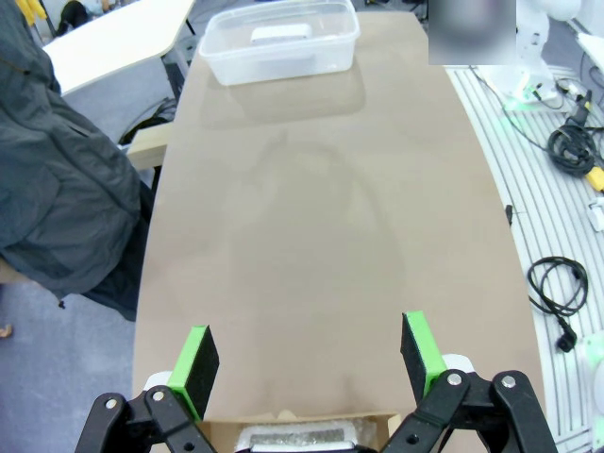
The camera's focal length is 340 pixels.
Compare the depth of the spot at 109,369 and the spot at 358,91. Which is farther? spot at 109,369
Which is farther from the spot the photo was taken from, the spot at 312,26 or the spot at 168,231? spot at 312,26
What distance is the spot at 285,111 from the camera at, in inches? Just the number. 25.2
